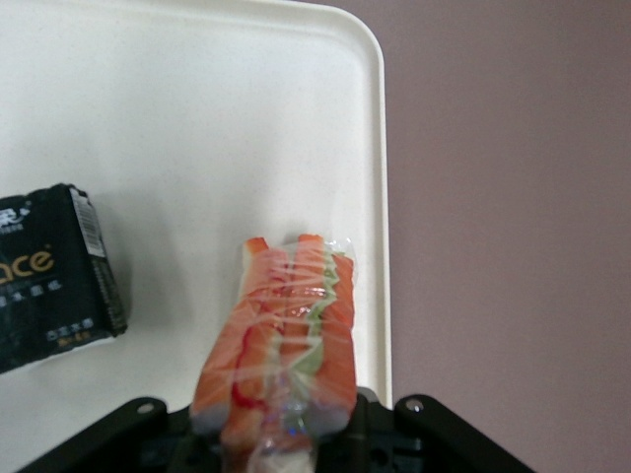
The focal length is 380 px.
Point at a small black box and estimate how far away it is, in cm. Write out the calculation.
Position in the image: (55, 281)
Opposite edges: (19, 196), (66, 352)
Span in pixels = √((66 − 19)² + (352 − 196)²) = 163 px
True span ≈ 7.1 cm
Distance = focal length × true span ÷ span in pixels = 380 × 7.1 ÷ 163 = 16.6 cm
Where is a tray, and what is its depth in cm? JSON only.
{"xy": [197, 118], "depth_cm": 21.2}
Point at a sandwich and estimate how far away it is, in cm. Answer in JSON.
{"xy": [286, 336], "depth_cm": 11.4}
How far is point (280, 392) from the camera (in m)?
0.095
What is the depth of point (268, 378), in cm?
9.9
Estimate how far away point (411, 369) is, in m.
0.219
